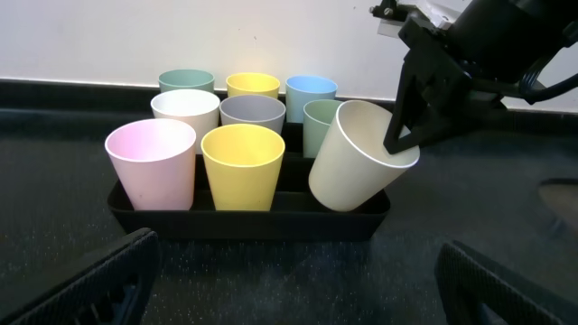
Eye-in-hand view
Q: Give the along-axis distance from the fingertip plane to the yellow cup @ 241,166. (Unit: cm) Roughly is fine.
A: 15 cm
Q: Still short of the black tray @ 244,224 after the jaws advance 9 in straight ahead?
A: no
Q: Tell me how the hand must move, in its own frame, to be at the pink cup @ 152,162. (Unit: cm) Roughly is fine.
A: 12 cm to the left, 4 cm down and 14 cm forward
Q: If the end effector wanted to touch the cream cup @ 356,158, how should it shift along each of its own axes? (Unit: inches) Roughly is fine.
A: 2 in to the right, 1 in down and 6 in forward
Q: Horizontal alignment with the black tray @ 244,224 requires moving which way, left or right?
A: left
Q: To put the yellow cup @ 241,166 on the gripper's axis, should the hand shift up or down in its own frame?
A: down
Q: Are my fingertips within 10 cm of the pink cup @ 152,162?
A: no
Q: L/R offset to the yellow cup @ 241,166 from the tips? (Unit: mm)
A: 46 mm to the left
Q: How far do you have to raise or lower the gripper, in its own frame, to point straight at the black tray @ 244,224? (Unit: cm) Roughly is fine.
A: 11 cm down
